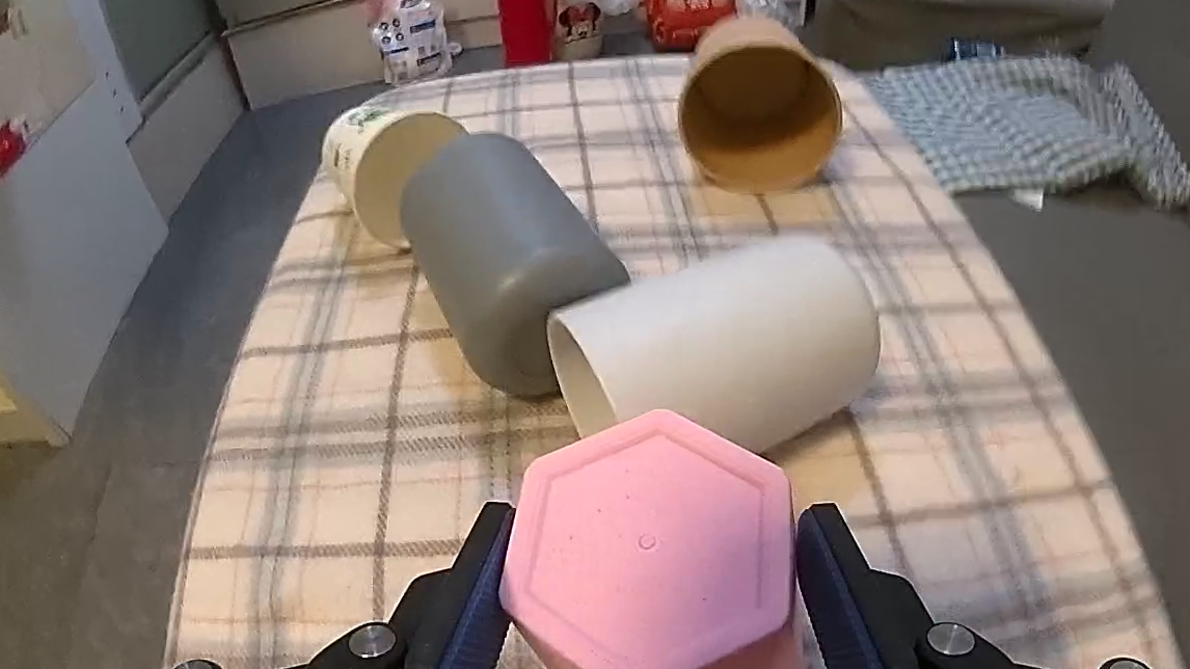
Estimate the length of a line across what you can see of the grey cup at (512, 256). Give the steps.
Actual span ≈ 6.4 cm
Edges: (444, 313), (574, 207)
Apparent span = √((574 − 444)² + (313 − 207)²) = 168 px
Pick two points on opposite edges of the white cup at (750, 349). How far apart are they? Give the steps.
Actual span ≈ 11.6 cm
Edges: (569, 408), (874, 309)
Apparent span = √((874 − 569)² + (408 − 309)²) = 321 px
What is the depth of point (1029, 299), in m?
0.583
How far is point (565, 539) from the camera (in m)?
0.104
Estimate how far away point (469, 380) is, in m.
0.262
